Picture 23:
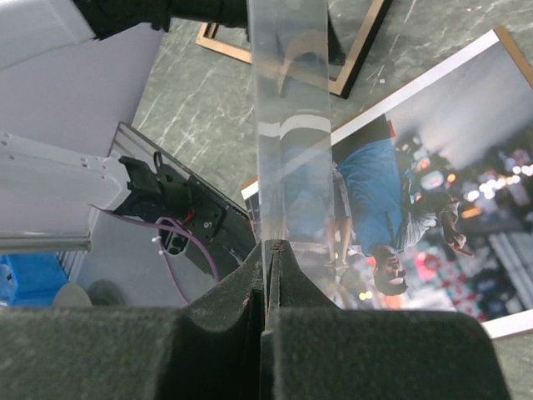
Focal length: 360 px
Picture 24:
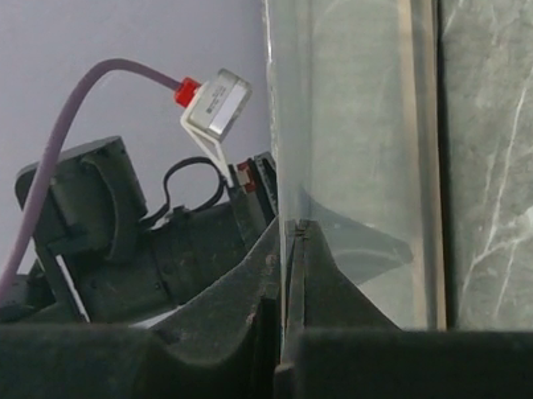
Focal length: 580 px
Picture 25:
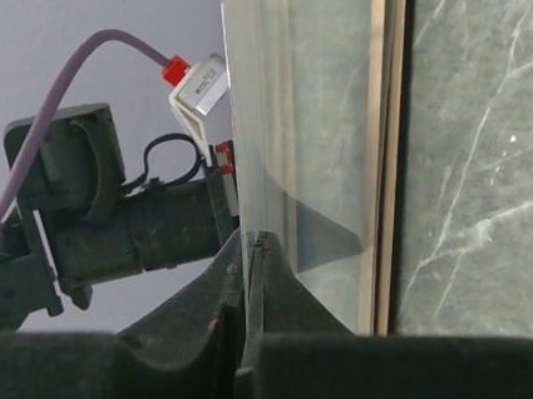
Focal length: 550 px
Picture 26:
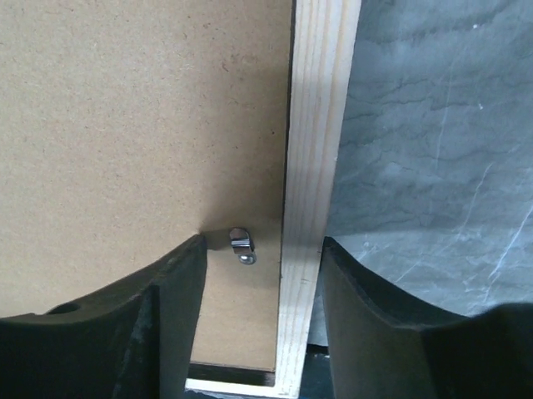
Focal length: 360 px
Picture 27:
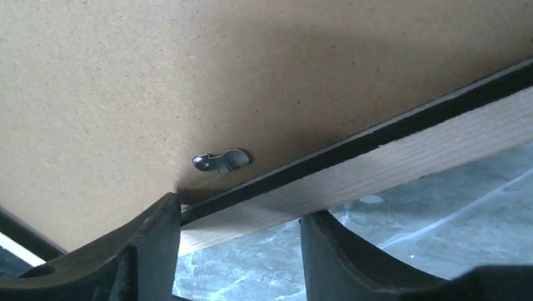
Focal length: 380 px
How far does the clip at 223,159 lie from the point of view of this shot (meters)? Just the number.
0.132
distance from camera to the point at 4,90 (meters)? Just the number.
0.134
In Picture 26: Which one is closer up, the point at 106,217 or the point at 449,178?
point at 449,178
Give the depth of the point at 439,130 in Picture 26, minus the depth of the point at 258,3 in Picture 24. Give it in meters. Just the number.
-0.543
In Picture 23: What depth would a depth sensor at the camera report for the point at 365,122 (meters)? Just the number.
0.467
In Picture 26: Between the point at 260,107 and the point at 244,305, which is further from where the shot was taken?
point at 244,305
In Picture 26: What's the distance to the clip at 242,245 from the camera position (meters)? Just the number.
0.150
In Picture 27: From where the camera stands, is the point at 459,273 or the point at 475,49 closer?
point at 475,49
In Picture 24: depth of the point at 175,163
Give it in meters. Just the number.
0.673
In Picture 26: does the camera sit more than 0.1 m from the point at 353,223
yes
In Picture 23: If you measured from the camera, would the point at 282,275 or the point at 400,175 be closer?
point at 282,275
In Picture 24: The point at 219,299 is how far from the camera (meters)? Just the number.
0.091
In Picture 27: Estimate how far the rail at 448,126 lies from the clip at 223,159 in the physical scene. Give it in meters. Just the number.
0.071
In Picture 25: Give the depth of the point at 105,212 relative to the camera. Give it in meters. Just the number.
0.356
